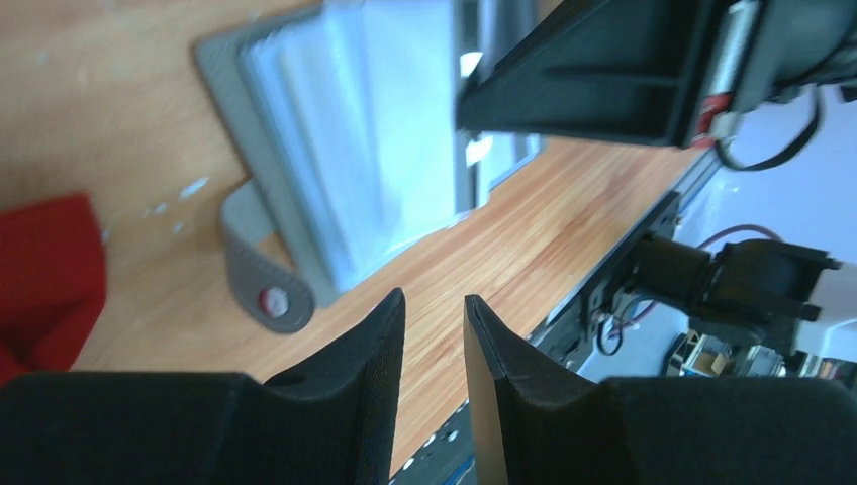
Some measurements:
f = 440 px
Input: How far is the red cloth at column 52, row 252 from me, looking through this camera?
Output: 108mm
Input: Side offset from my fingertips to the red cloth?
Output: Left: 95mm
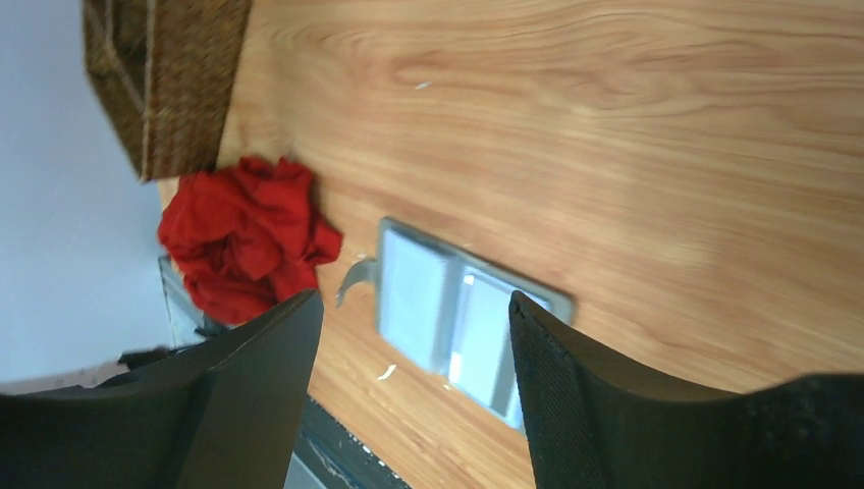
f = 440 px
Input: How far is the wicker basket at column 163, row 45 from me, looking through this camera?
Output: 369mm
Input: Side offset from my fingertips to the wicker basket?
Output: Left: 220mm
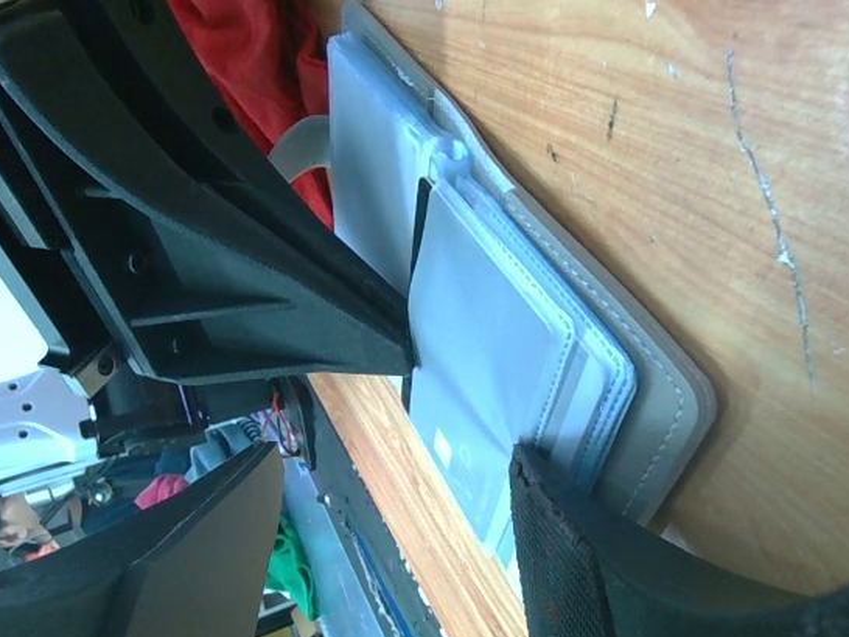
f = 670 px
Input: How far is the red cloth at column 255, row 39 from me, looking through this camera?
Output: 229mm
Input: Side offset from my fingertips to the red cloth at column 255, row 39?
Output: Left: 50mm
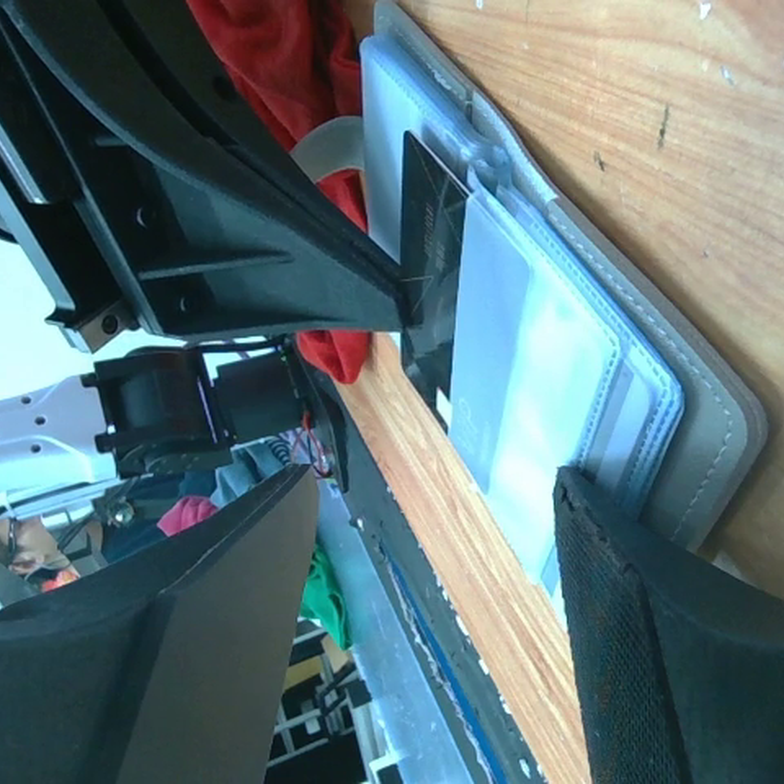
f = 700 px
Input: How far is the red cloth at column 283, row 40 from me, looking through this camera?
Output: 229mm
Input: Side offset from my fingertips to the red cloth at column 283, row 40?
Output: Left: 52mm
